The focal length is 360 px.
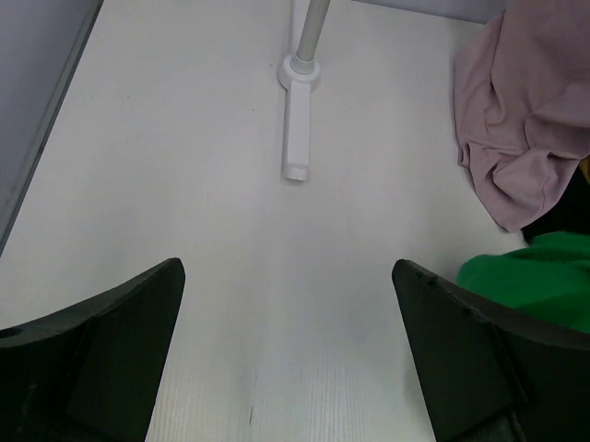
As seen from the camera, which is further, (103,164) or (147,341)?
(103,164)

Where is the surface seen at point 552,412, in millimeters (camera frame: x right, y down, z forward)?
(45, 33, 63)

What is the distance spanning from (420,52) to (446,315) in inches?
24.42

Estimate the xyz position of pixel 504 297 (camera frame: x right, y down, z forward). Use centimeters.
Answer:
(17.3, 6.1, 29.5)

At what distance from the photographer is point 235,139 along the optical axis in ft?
1.58

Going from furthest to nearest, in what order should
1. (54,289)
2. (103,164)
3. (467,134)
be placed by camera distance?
(467,134), (103,164), (54,289)

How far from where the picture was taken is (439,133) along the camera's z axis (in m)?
0.54

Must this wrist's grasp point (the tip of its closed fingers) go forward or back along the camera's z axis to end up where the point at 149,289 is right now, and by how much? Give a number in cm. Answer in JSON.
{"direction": "back", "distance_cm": 3.3}

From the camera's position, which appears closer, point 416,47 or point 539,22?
point 539,22

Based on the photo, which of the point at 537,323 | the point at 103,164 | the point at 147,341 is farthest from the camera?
the point at 103,164

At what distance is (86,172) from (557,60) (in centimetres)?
65.3

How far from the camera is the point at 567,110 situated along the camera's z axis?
1.540 ft

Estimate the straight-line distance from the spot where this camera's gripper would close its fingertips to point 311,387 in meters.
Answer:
0.27

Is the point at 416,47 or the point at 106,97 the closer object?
the point at 106,97

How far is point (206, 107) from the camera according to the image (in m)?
0.50

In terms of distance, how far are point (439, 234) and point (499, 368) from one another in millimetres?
420

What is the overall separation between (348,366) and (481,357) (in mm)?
331

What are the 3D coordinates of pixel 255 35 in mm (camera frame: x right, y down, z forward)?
(-64, -299, 565)

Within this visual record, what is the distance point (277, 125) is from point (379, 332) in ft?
0.99

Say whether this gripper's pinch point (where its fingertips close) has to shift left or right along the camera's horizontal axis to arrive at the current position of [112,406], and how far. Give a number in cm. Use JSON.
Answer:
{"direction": "left", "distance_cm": 4.6}

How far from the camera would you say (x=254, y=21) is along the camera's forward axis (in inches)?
22.68

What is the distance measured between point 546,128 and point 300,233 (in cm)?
38.7

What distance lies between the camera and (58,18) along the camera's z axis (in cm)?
50.8

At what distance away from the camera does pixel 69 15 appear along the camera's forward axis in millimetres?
530

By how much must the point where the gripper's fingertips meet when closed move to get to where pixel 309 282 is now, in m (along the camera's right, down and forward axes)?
(0.017, 0.048, 0.271)

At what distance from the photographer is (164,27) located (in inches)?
21.39

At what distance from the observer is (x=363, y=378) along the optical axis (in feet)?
1.27
